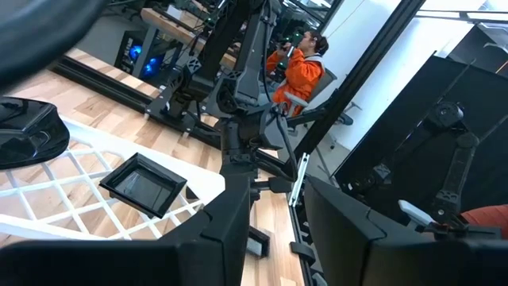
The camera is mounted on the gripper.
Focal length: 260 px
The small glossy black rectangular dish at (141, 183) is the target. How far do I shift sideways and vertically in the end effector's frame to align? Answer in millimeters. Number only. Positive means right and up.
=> [-125, -68]
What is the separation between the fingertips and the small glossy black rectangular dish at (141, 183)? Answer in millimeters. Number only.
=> 194
